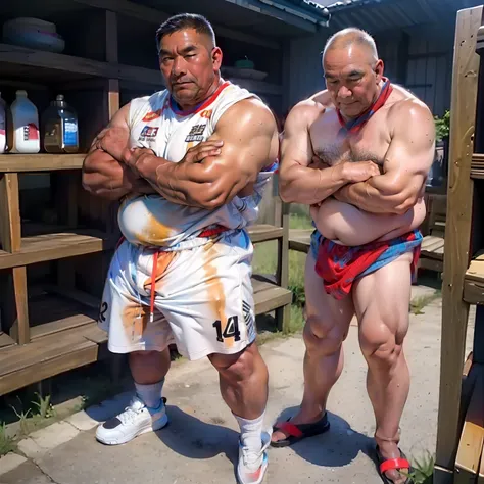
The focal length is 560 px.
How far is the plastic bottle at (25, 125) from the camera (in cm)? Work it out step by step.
Endpoints: (24, 90), (25, 153)
True size ≈ 33.6 cm
Size in the image = √((25 − 24)² + (153 − 90)²) = 63 px
Depth = focal length × true size / size in the image = 560 × 33.6 / 63 = 298.7 cm
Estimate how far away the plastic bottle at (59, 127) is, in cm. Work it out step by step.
Endpoints: (58, 94), (61, 153)
True size ≈ 32.9 cm
Size in the image = √((61 − 58)² + (153 − 94)²) = 59 px
Depth = focal length × true size / size in the image = 560 × 32.9 / 59 = 312.3 cm
